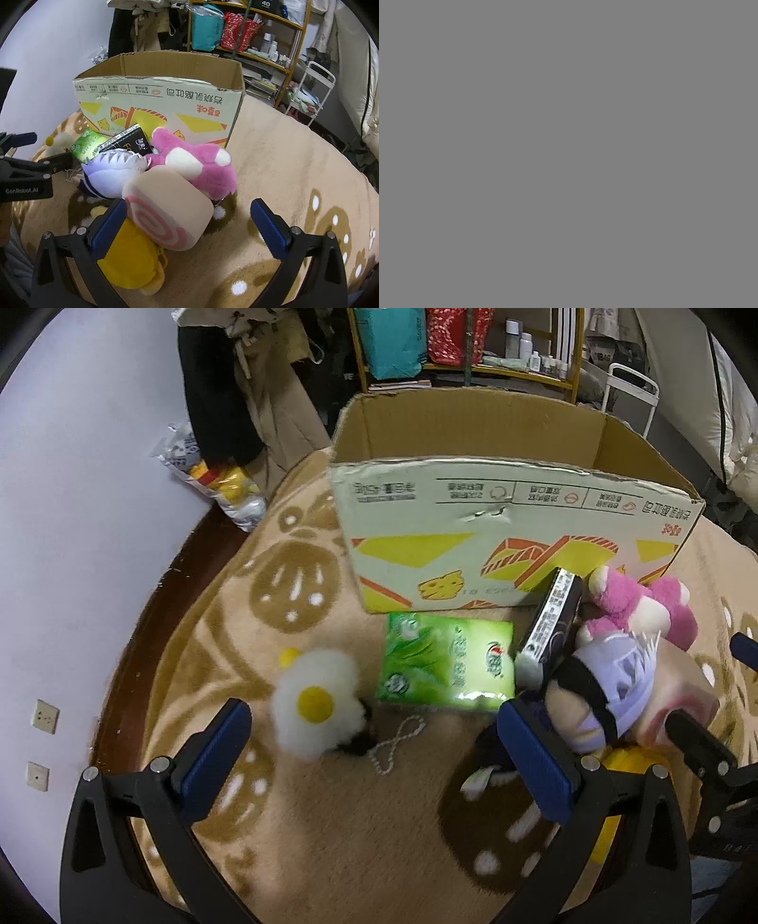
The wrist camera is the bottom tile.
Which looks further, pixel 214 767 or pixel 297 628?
pixel 297 628

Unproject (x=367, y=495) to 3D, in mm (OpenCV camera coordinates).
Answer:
(-4, -55, 124)

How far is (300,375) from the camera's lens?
2.105 feet

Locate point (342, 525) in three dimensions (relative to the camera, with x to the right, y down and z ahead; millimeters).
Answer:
(-16, -45, 138)

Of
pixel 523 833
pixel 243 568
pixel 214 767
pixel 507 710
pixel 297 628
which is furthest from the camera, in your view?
pixel 243 568

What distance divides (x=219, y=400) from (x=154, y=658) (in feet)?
2.702

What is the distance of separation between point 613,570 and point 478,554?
9.7 centimetres

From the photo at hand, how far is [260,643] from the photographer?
0.221 m

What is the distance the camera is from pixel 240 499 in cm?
84.3

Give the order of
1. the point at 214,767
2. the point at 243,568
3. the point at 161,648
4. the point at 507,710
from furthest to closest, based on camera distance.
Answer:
the point at 161,648, the point at 243,568, the point at 507,710, the point at 214,767

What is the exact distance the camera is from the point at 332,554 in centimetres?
25.6

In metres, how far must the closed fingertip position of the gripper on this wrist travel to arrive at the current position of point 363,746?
0.045

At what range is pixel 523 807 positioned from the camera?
0.417 ft

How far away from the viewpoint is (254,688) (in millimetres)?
202

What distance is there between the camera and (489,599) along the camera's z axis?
7.16 inches

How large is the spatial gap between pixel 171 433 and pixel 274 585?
844 millimetres

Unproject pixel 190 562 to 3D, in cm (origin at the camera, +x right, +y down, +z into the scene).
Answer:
(-67.4, -20.0, 90.3)

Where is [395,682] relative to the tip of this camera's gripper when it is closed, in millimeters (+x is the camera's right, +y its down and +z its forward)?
(11, -2, 15)

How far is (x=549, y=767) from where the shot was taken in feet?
0.209

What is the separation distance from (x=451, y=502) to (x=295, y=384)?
2.758 feet

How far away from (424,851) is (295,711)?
11.3cm

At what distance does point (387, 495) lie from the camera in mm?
124

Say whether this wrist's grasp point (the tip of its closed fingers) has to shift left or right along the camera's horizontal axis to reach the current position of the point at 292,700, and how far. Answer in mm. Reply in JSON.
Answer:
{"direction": "left", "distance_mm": 36}

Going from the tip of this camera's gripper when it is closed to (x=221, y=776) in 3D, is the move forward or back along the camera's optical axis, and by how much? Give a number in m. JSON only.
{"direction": "back", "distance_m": 0.057}

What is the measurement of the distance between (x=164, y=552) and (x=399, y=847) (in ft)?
3.426

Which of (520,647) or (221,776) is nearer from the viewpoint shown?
(221,776)

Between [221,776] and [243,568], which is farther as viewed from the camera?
[243,568]
